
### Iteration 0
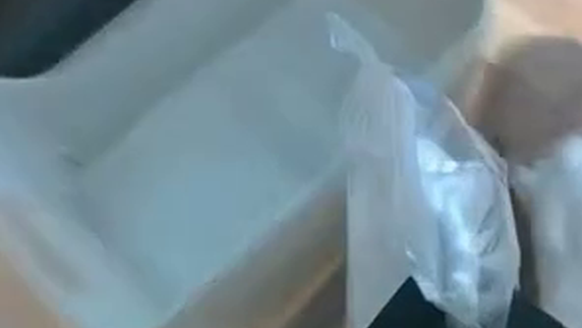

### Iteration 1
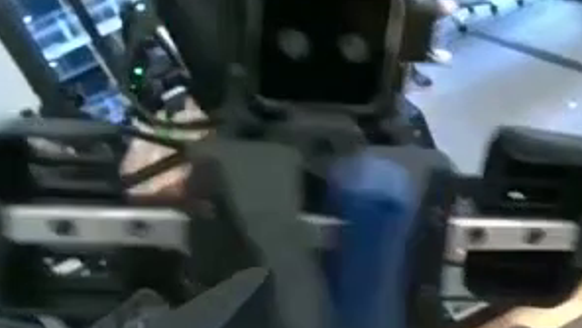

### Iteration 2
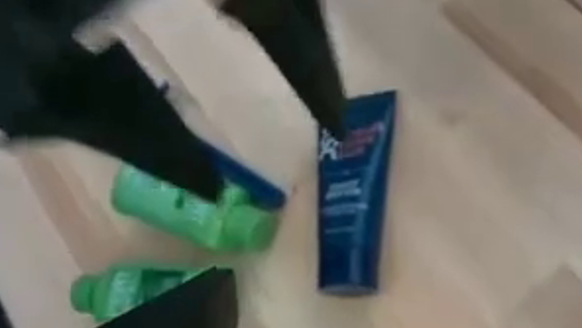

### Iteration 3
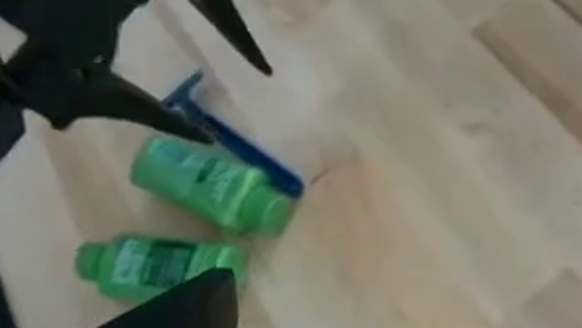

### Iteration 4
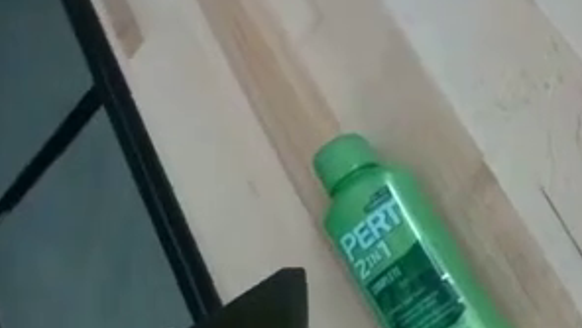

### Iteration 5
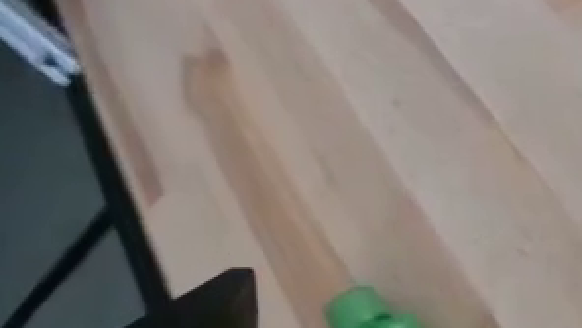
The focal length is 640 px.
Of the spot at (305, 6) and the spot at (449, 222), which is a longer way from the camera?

The spot at (305, 6)

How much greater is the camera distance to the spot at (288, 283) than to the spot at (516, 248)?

0.068 metres

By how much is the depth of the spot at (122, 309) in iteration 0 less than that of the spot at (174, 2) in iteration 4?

0.087 metres

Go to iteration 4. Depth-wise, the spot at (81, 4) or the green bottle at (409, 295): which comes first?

The green bottle at (409, 295)

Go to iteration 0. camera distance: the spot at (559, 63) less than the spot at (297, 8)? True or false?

True

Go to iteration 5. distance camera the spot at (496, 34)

0.250 metres

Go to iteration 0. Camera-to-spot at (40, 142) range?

0.308 metres

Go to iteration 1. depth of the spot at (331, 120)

0.206 metres

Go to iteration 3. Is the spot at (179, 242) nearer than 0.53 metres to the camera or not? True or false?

True

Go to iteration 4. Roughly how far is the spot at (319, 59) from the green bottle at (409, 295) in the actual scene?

0.111 metres

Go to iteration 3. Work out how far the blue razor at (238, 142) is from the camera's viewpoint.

0.384 metres

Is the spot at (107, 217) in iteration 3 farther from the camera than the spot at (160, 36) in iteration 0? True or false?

True

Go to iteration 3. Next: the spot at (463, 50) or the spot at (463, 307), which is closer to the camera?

The spot at (463, 307)

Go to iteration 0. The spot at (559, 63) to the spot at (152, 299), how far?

0.204 metres

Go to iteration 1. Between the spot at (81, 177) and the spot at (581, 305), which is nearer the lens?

The spot at (81, 177)

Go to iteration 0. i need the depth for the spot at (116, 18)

0.309 metres

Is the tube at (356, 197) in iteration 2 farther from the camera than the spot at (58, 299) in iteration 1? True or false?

True

